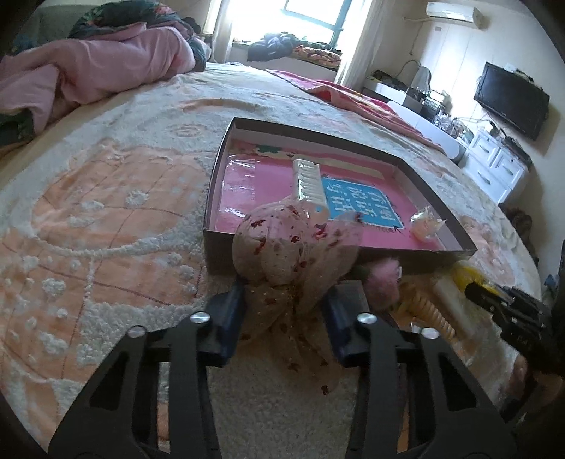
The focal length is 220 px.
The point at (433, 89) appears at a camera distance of 1704 mm.
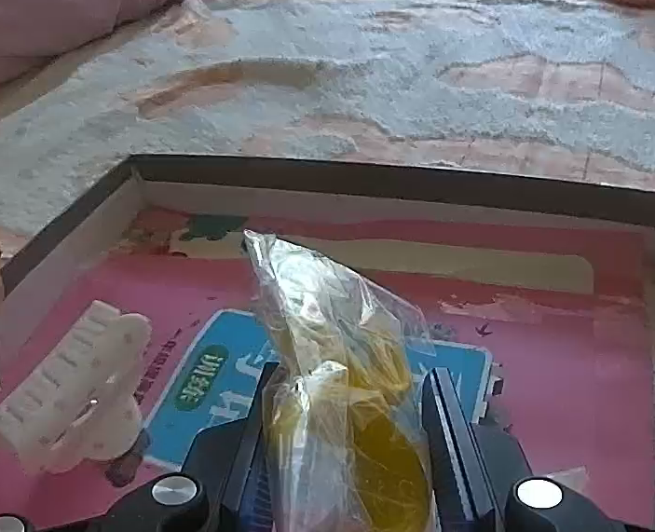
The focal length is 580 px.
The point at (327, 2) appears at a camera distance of 662 mm.
